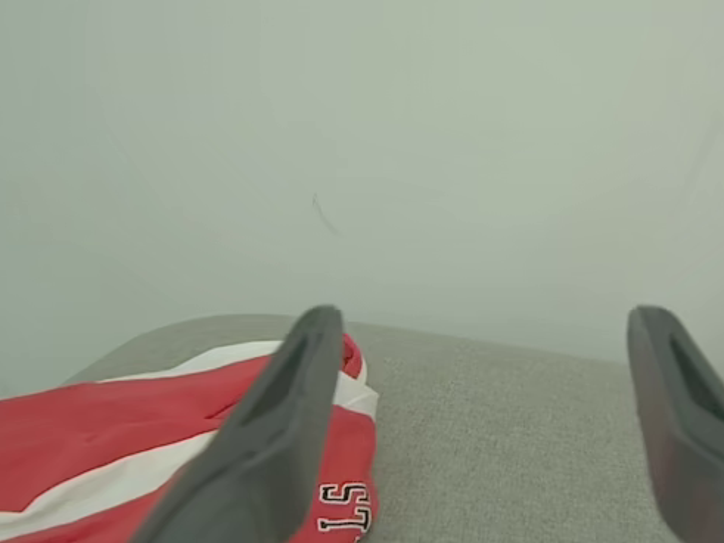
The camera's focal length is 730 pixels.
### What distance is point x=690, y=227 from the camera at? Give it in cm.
51.7

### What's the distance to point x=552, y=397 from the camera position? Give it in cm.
38.2

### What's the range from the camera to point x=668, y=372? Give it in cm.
8.5

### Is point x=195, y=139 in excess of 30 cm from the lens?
yes

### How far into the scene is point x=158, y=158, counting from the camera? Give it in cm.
63.6

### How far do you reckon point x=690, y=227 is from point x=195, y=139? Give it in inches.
15.9

